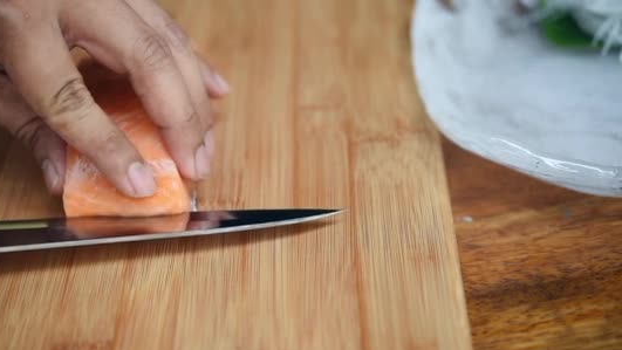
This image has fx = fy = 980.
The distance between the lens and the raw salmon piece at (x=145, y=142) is 0.382 meters.
